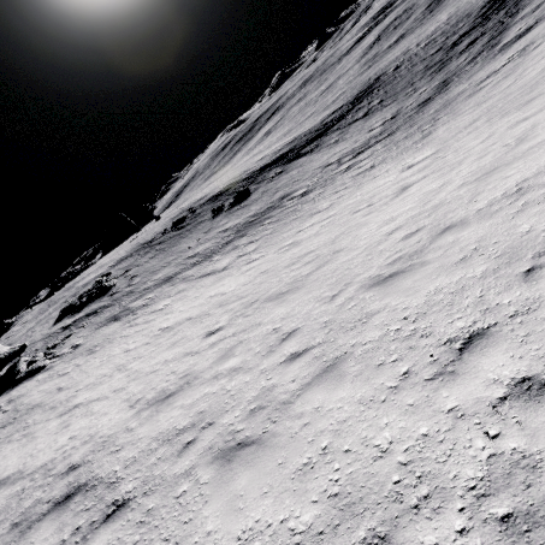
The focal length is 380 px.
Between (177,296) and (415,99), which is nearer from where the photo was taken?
(177,296)

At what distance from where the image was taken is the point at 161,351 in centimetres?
1320

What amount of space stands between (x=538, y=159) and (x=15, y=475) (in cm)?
1499

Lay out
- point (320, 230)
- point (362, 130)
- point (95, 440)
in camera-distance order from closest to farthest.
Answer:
point (95, 440)
point (320, 230)
point (362, 130)

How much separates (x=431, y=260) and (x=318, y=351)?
8.96 feet

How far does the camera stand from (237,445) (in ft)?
19.3

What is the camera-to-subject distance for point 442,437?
384cm

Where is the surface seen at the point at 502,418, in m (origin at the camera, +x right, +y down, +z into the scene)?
(2.04, 1.28, 3.62)

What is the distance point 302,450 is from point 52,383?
54.0ft

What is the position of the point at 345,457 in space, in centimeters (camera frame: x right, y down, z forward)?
(78, 197, 438)

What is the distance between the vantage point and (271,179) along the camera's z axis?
3634cm

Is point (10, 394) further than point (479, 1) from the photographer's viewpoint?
No

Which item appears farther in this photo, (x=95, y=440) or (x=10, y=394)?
(x=10, y=394)

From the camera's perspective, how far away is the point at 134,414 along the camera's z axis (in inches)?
380

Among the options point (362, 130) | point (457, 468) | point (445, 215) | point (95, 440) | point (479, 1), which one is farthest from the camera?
point (479, 1)

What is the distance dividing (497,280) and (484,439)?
2631mm

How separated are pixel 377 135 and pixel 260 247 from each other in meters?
14.2

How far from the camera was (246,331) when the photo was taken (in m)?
10.3

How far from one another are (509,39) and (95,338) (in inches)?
1205

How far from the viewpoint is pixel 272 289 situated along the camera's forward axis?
1240 centimetres

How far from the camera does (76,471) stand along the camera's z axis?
8668 millimetres

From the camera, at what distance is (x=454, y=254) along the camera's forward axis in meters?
6.92

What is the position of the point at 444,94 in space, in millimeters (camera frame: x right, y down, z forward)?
(11224, -11736, 24575)
